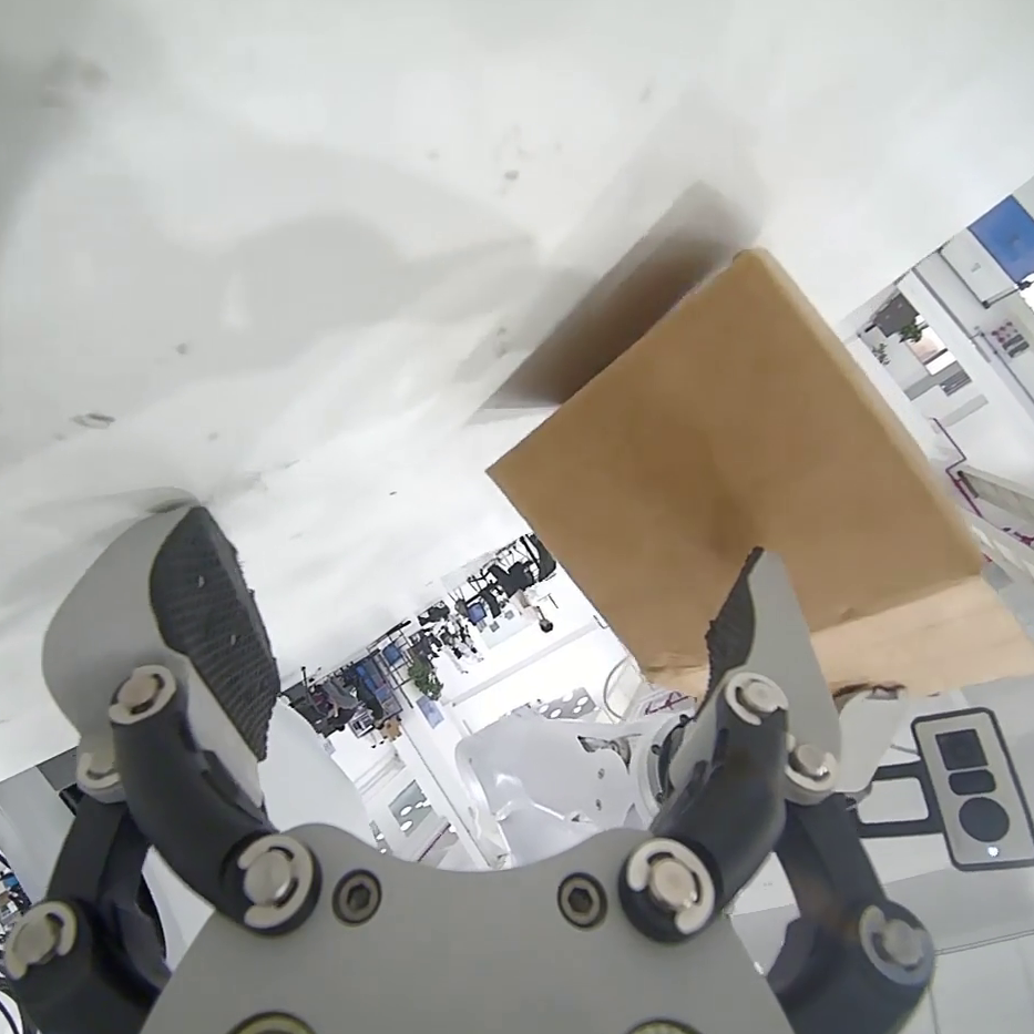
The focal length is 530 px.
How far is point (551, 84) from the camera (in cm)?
6.1
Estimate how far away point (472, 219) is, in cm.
7.5
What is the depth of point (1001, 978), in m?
3.285
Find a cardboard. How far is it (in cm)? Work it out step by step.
Location: (737, 428)
Edge pixels: (638, 660), (913, 444)
Apparent span = sqrt((913 - 638)**2 + (660 - 444)**2) = 350 px
Physical span ~ 8.3 cm
Distance = focal length * physical span / apparent span = 530 * 8.3 / 350 = 12.6 cm
